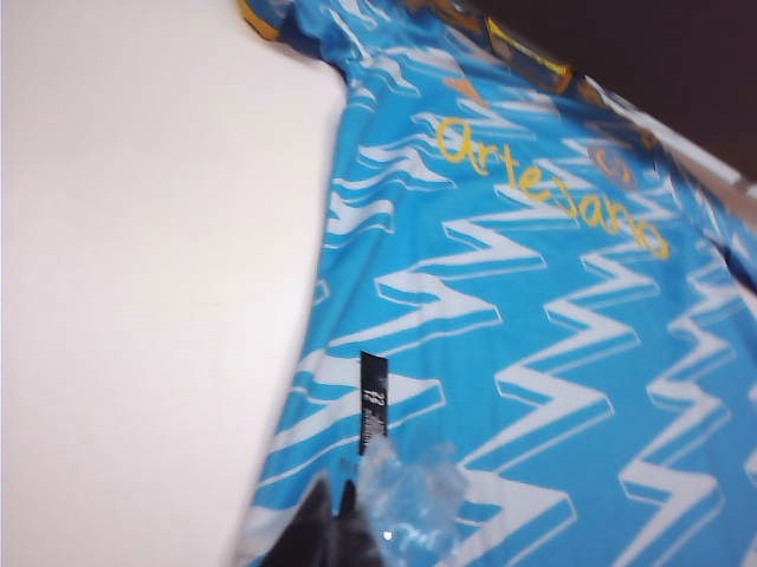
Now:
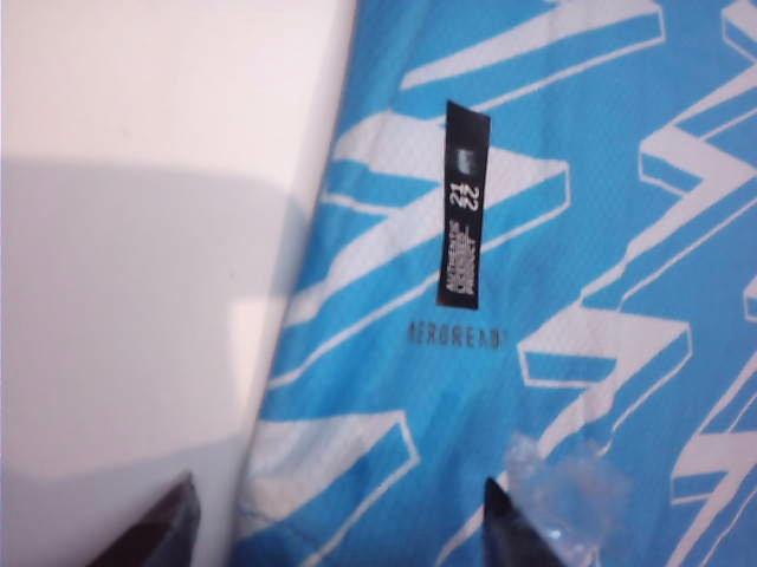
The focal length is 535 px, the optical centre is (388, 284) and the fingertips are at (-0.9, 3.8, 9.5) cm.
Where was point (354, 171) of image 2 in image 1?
[306, 377]
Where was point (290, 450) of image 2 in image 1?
[267, 522]
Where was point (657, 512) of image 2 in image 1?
out of view
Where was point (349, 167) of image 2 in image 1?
[303, 375]
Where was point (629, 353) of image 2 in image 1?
[516, 508]
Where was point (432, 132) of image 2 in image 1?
[352, 365]
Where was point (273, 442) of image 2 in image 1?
[258, 517]
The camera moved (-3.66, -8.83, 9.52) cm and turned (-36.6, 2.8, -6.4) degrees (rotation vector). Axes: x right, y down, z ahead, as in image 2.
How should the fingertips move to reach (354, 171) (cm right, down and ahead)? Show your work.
Match in image 1: (306, 377)
Lens distortion: small
Without the rotation = (306, 377) rotated by (36.6, -2.8, 6.4) degrees = (278, 1)
Shift in y = 1 - 171 = -170 px
Pixels from centre = 1 - 284 = -283 px
Depth = (focal length * move down - pixels from centre * move ahead) / shift = (535 * (-8.83) - (-283) * 9.52) / (-170) = (-4724.05 - (-2694.16)) / (-170) = -2029.89 / (-170) = 11.9 cm
Right of the camera = (x - centre x) * depth / focal length = (354 - 388) * 11.9 / 535 = -0.8 cm
Down from the camera = (y - centre y) * depth / focal length = (171 - 284) * 11.9 / 535 = -2.5 cm
Offset = (right, down, depth) - fingertips = (-0.8, -2.5, 11.9) - (-0.9, 3.8, 9.5) = (0.1, -6.3, 2.4) cm
Would the fingertips close on that exact spot? no
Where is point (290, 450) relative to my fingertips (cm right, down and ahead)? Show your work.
Match in image 1: (267, 522)
Lens distortion: small
Without the rotation = (267, 522) rotated by (36.6, -2.8, 6.4) degrees = (241, 150)
Shift in y = 150 - 450 = -300 px
Pixels from centre = 150 - 284 = -134 px
Depth = (focal length * move down - pixels from centre * move ahead) / shift = (535 * (-8.83) - (-134) * 9.52) / (-300) = (-4724.05 - (-1275.68)) / (-300) = -3448.37 / (-300) = 11.5 cm
Right of the camera = (x - centre x) * depth / focal length = (290 - 388) * 11.5 / 535 = -2.1 cm
Down from the camera = (y - centre y) * depth / focal length = (450 - 284) * 11.5 / 535 = 3.6 cm
Offset = (right, down, depth) - fingertips = (-2.1, 3.6, 11.5) - (-0.9, 3.8, 9.5) = (-1.2, -0.2, 2.0) cm
Would the fingertips close on that exact spot? no
